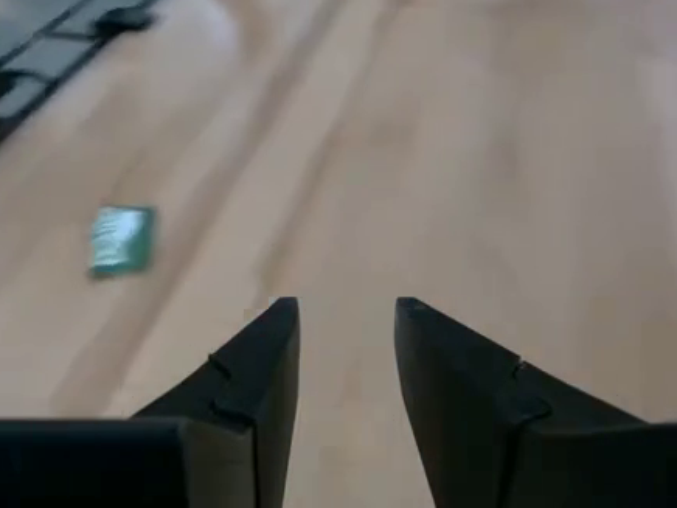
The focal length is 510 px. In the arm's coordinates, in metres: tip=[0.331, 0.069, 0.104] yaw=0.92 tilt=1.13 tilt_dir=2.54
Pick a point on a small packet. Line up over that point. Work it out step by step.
Small packet: at (123, 236)
Where the gripper would land: (349, 485)
Gap right in the picture ≈ -0.114 m
Gap up in the picture ≈ 0.127 m
Picture right, in the arm's axes = (cos(yaw), sin(yaw)) = (cos(0.92), sin(0.92)) = (0.606, 0.796)
Picture up, in the arm's axes = (-sin(yaw), cos(yaw)) = (-0.796, 0.606)
Move = gap right × picture right + gap up × picture up = -0.114 × (0.606, 0.796) + 0.127 × (-0.796, 0.606) = (-0.170, -0.014) m
New position = tip + move = (0.331, 0.069) + (-0.170, -0.014) = (0.161, 0.055) m
Distance to move = √((-0.170)² + (-0.014)²) = 0.171 m
Lined up already (within 0.02 m)? 0.171 ≥ 0.02, so no
